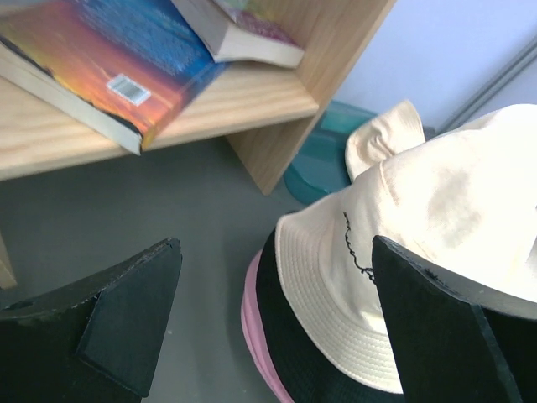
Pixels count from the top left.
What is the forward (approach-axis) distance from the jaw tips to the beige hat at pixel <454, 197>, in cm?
6.2
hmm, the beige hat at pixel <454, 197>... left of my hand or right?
right
